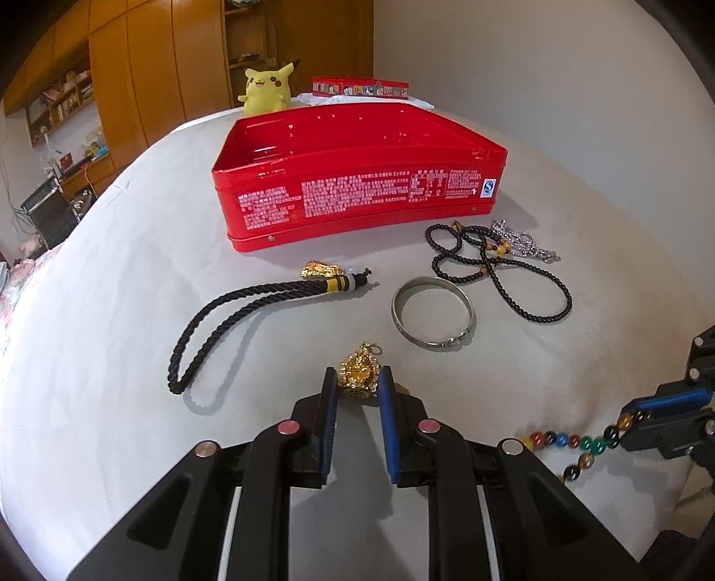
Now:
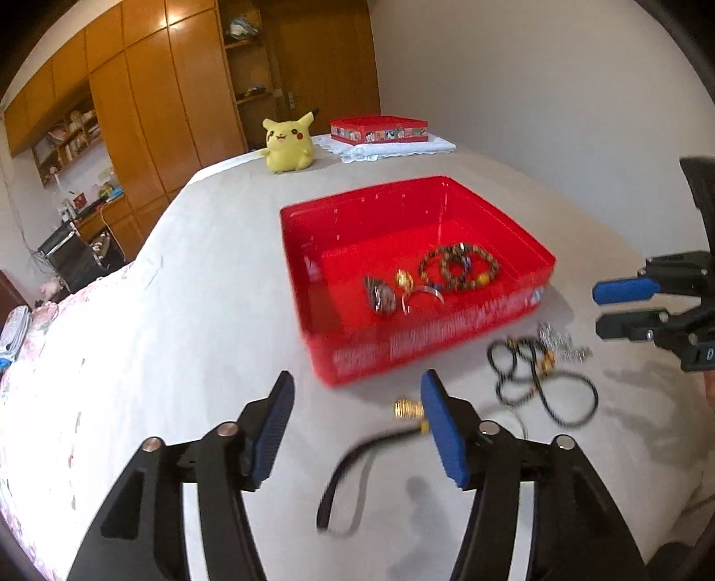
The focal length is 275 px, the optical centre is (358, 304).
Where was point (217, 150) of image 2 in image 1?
[204, 111]
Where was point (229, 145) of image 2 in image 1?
[216, 107]
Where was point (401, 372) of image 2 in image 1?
[320, 239]
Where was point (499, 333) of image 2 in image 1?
[444, 221]
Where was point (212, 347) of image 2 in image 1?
[147, 233]
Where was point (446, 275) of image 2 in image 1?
hidden
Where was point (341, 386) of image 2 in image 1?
[251, 250]
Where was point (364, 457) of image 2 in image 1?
[252, 316]
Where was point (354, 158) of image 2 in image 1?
hidden
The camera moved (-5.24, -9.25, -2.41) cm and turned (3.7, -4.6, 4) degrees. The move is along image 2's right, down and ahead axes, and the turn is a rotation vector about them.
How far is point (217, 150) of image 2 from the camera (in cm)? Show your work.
Match in image 1: (204, 111)
Lens distortion: too large to triangulate
Estimated depth ≈ 162.9 cm
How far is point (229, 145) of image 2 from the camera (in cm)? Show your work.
Match in image 1: (216, 107)
Lens distortion: too large to triangulate
Estimated depth ≈ 163.8 cm
